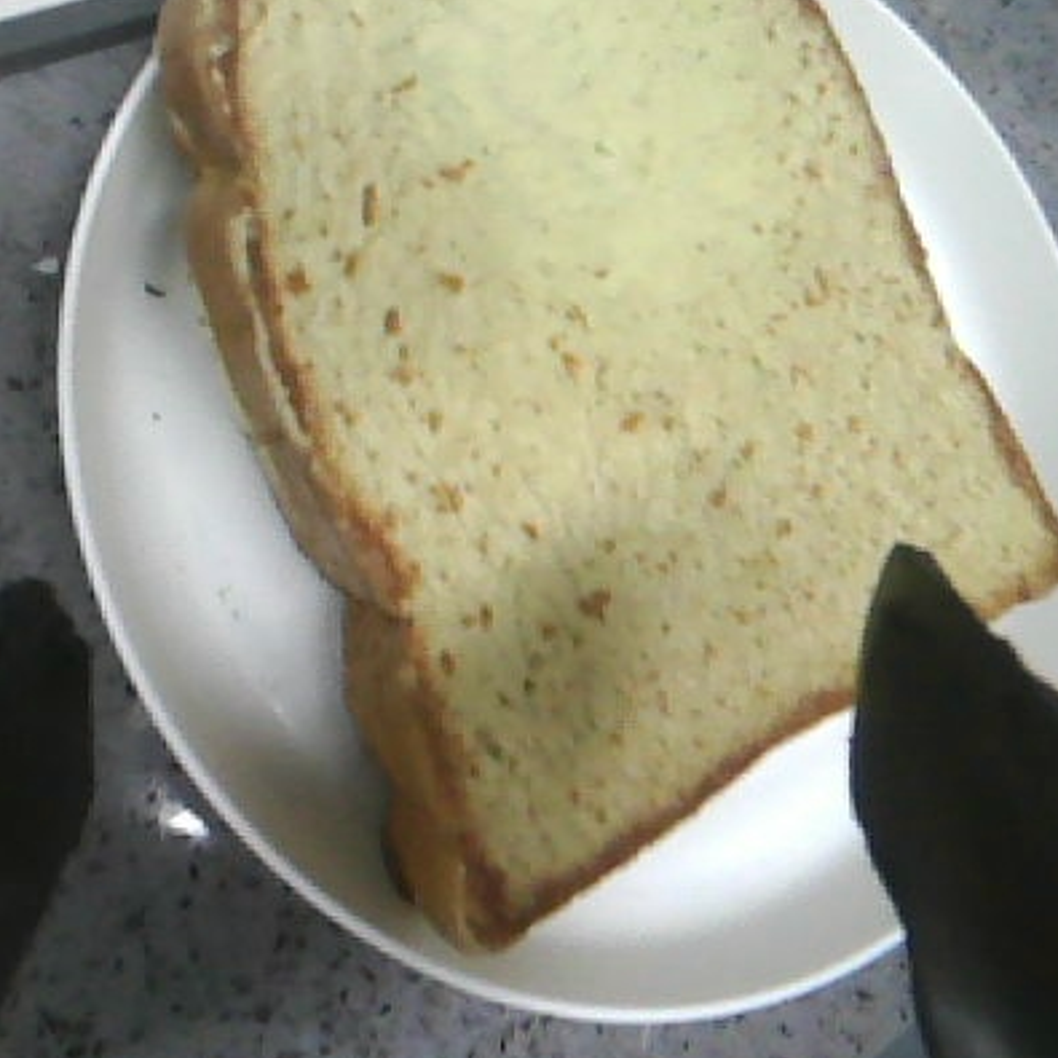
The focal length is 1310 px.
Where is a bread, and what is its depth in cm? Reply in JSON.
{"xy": [563, 325], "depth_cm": 18.0}
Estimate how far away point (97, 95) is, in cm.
20.8
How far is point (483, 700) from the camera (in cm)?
17.0
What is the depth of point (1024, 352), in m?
0.25
